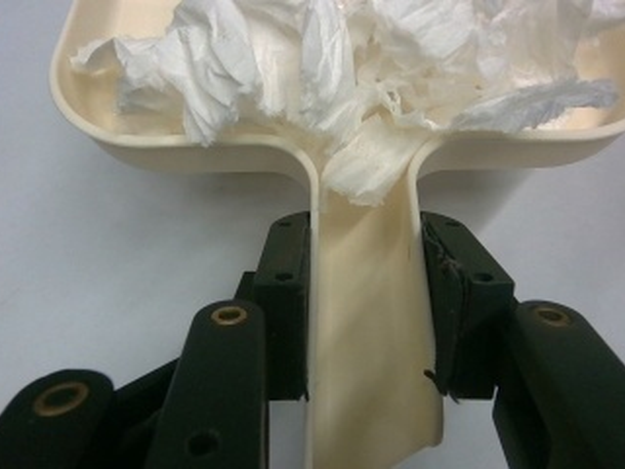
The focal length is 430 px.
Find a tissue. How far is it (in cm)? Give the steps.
Location: (362, 73)
Endpoints: (116, 102), (612, 102)
Apparent span = 612 − 116 = 496 px
True span ≈ 11.9 cm
Distance from the camera = focal length × true span ÷ apparent span = 430 × 11.9 ÷ 496 = 10.3 cm
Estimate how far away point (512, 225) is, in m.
0.165
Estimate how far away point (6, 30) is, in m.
0.239
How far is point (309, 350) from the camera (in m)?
0.074
